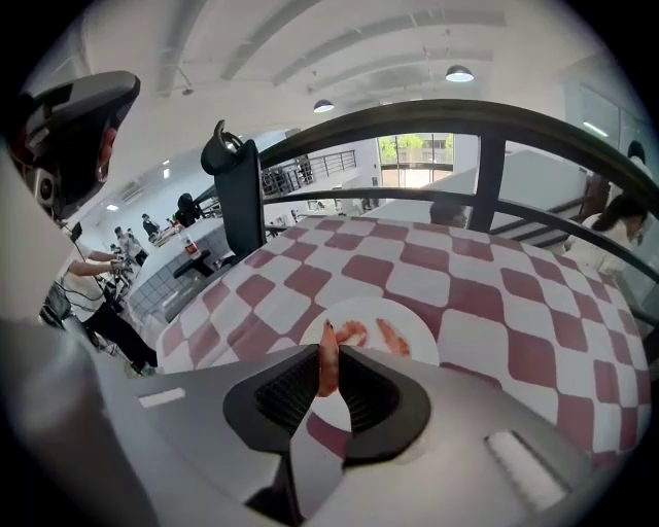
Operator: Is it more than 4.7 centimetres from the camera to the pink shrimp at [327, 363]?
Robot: Yes
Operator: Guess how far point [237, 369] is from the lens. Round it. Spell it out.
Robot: Six centimetres
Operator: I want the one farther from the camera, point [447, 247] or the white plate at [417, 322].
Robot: Point [447, 247]
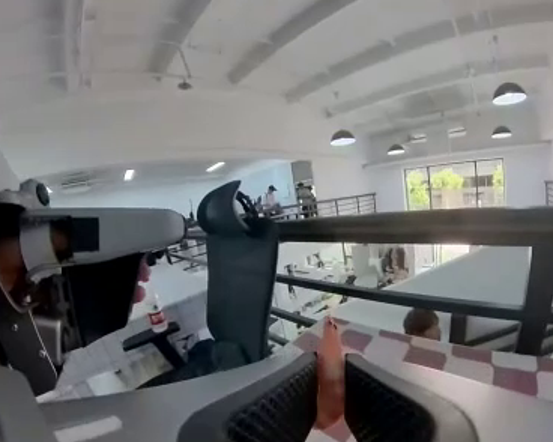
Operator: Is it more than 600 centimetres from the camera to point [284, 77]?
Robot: No
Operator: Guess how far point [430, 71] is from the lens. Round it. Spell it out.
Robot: Three hundred thirty-five centimetres
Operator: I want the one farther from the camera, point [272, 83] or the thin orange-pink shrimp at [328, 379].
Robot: Point [272, 83]
